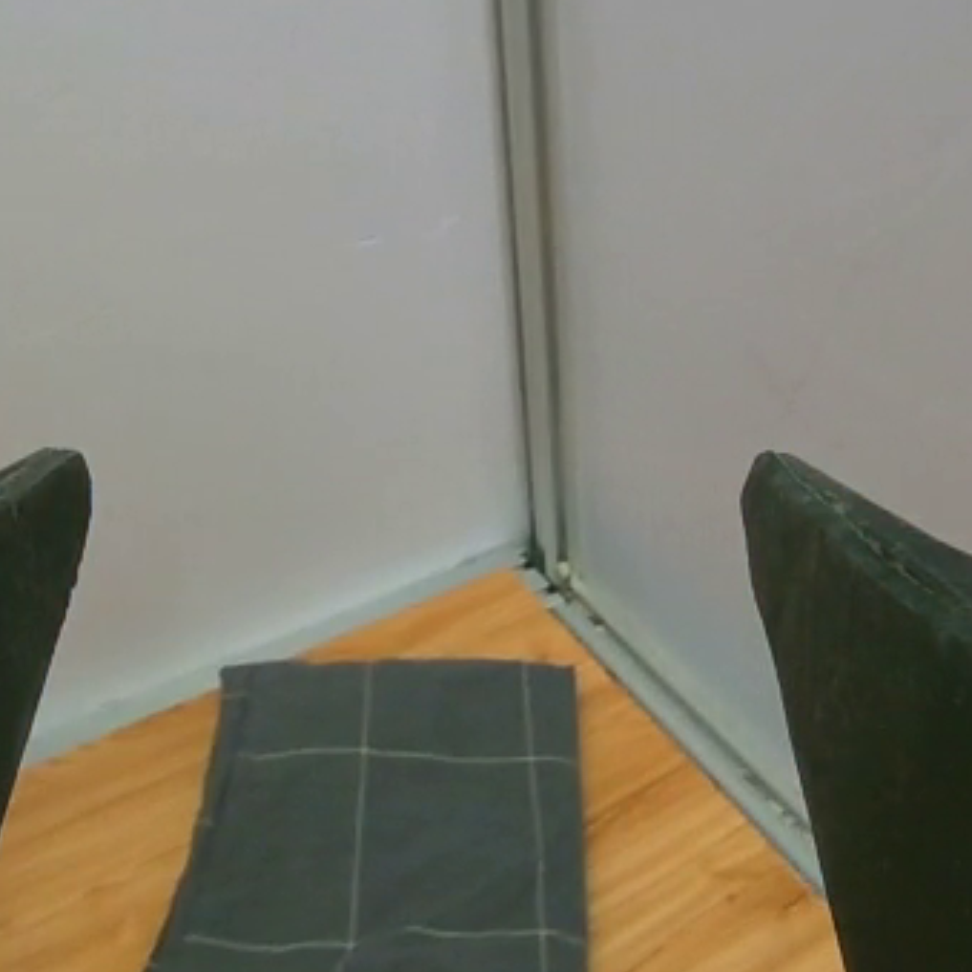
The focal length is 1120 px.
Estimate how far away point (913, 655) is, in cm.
9.7
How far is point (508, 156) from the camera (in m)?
0.65
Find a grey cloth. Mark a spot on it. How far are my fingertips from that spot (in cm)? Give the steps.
Where the fingertips would meet: pixel (410, 484), depth ≈ 14.9 cm
Grey cloth: pixel (382, 881), depth ≈ 50.8 cm
Forward = object depth - fingertip depth = 50.8 - 14.9 = 35.9 cm
Right of the fingertips ≈ -2.9 cm
Down from the fingertips ≈ 23.0 cm
Distance = √(forward² + right² + down²) = √(35.9² + (-2.9)² + 23.0²) = 42.7 cm
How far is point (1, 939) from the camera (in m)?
0.53
